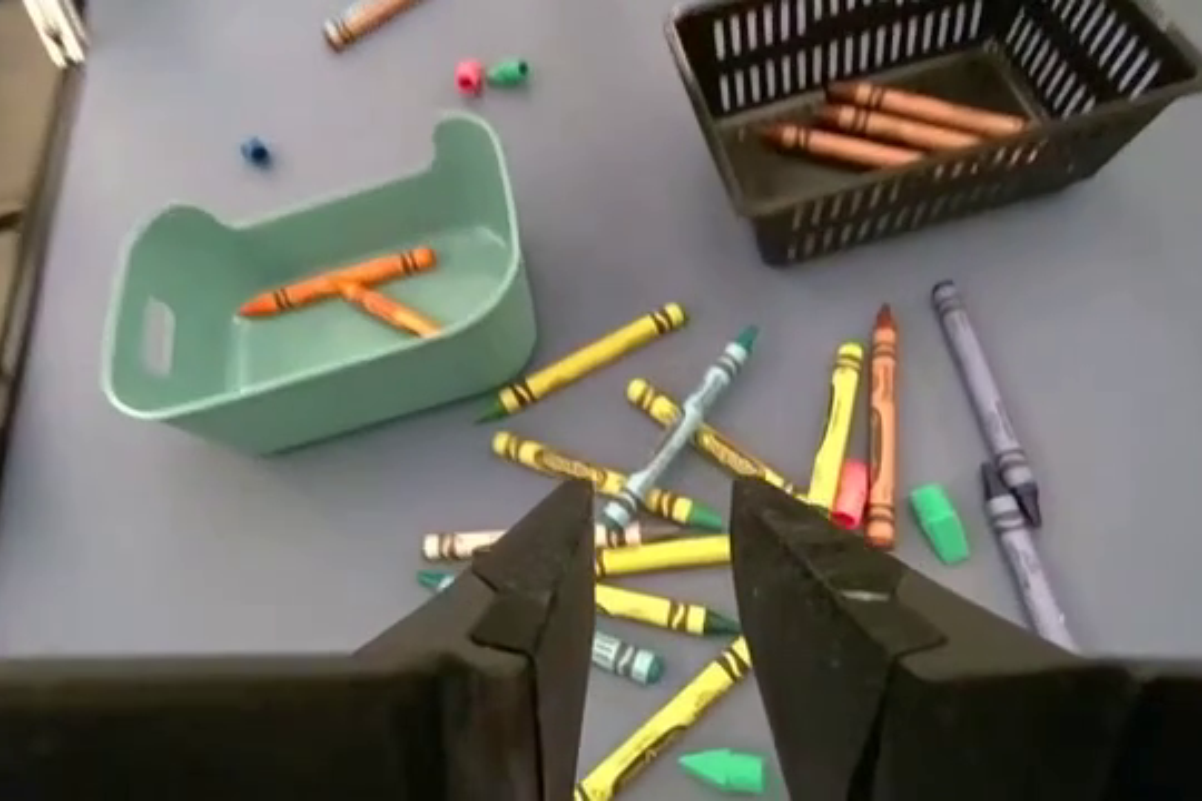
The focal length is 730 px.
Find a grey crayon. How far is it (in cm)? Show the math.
Pixel: (1009, 457)
Edge pixels: (938, 283), (1037, 526)
Apparent span = sqrt((1037 - 938)**2 + (526 - 283)**2) = 262 px
Real span ~ 9.2 cm
Depth = focal length * real span / apparent span = 730 * 9.2 / 262 = 25.6 cm
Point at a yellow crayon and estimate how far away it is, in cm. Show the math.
Pixel: (664, 321)
Edge pixels: (483, 414), (682, 310)
Apparent span = sqrt((682 - 483)**2 + (414 - 310)**2) = 225 px
Real span ~ 8.6 cm
Depth = focal length * real span / apparent span = 730 * 8.6 / 225 = 27.9 cm
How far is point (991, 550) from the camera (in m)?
0.23
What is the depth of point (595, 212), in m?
0.32
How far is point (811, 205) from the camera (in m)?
0.24
